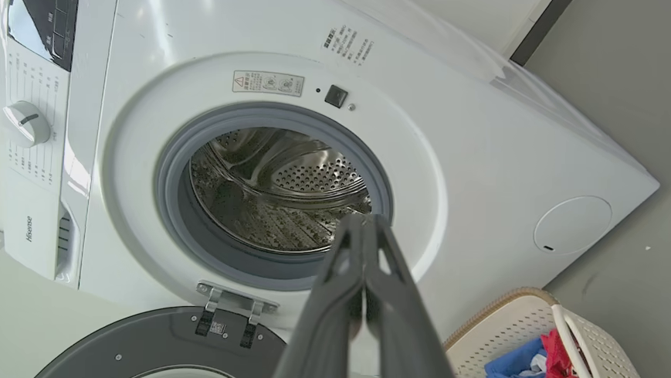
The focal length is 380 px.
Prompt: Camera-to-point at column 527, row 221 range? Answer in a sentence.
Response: It's about 529 millimeters away.

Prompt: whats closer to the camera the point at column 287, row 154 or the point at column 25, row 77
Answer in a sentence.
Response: The point at column 25, row 77 sits closer.

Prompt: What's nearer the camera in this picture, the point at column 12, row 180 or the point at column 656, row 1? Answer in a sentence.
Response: Pretty sure it's the point at column 12, row 180.

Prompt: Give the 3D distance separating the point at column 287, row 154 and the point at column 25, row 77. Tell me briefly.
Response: 515 millimeters

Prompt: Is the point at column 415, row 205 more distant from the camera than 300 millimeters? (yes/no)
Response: Yes

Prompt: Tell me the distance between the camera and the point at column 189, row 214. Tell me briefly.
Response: Depth: 603 millimeters.

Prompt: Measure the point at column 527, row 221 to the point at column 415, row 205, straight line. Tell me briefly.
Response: 163 millimeters

